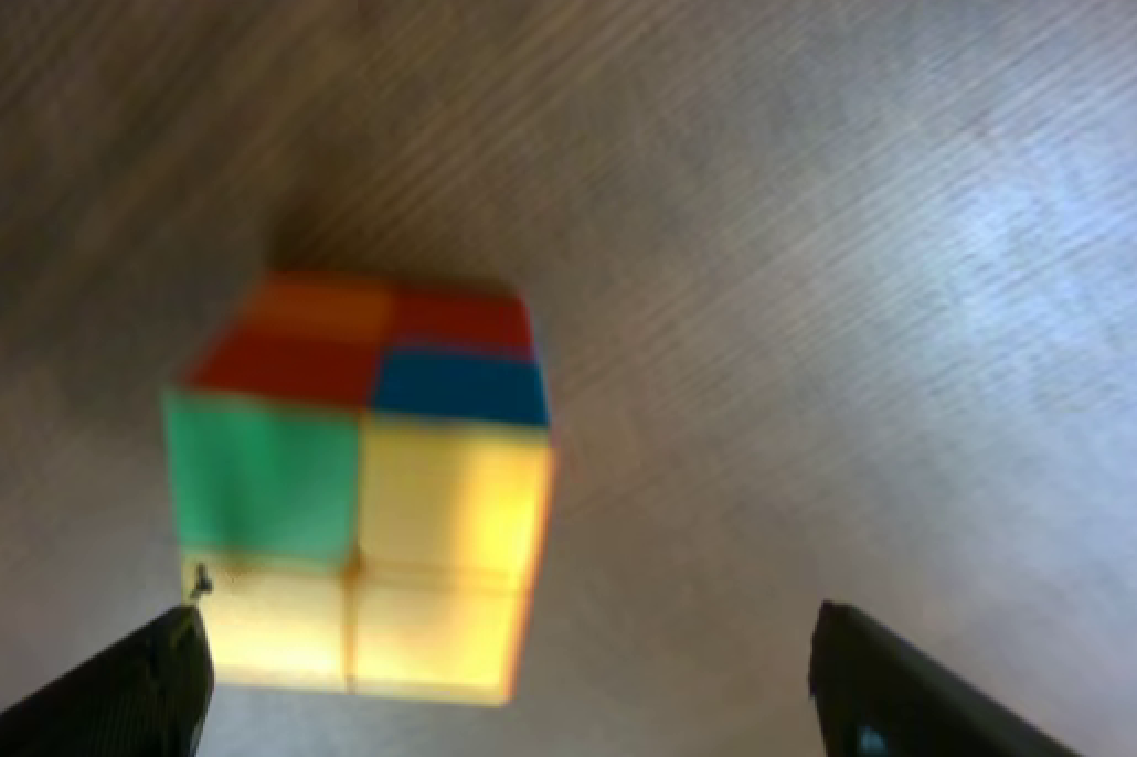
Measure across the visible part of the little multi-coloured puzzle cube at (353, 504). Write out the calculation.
Real size ≈ 7.1 cm
Edge pixels: (337, 688), (373, 282)
Apparent size = √((373 − 337)² + (688 − 282)²) = 408 px
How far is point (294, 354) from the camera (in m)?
0.106
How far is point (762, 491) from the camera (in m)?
0.158
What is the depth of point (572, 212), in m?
0.131
